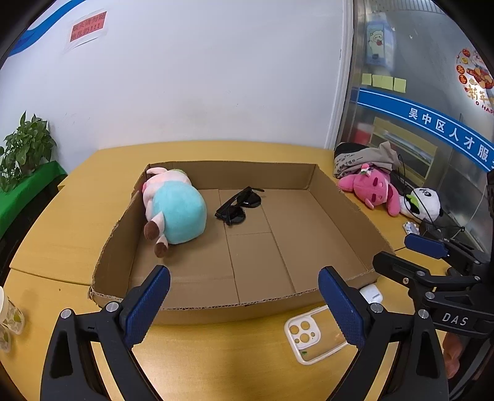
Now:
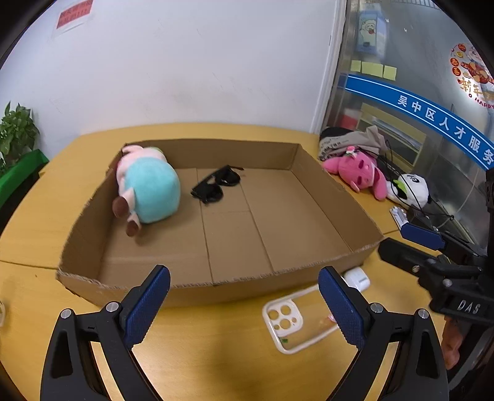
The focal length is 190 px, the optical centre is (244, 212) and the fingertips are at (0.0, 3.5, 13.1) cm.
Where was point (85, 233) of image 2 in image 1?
[114, 253]
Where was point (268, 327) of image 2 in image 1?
[289, 341]
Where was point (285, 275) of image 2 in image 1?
[306, 294]
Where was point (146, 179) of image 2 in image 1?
[175, 204]
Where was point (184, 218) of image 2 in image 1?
[209, 240]
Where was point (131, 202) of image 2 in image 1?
[161, 226]
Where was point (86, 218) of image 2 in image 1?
[115, 239]
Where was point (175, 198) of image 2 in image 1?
[202, 222]
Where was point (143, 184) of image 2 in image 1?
[172, 209]
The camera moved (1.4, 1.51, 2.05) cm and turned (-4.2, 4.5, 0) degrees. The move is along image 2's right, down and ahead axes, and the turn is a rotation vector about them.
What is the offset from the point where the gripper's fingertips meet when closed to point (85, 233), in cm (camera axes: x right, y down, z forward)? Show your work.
Same point in image 1: (114, 253)
Lens distortion: too large to triangulate
Depth ≈ 19.4 cm
Right of the camera ≈ -21.9 cm
Down from the camera ≈ 2.9 cm
From the fingertips = (right, down, depth) − fingertips = (-21.9, 2.9, 19.4) − (0.0, 3.5, 13.1) = (-21.9, -0.6, 6.3) cm
If I closed now, would that point be between the fingertips? no
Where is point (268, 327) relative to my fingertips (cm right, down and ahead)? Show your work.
Same point in image 1: (289, 341)
Lens distortion: too large to triangulate
Depth ≈ 20.2 cm
Right of the camera ≈ 3.0 cm
Down from the camera ≈ 14.1 cm
From the fingertips = (right, down, depth) − fingertips = (3.0, 14.1, 20.2) − (0.0, 3.5, 13.1) = (3.0, 10.6, 7.1) cm
If I closed now, would that point be between the fingertips? no
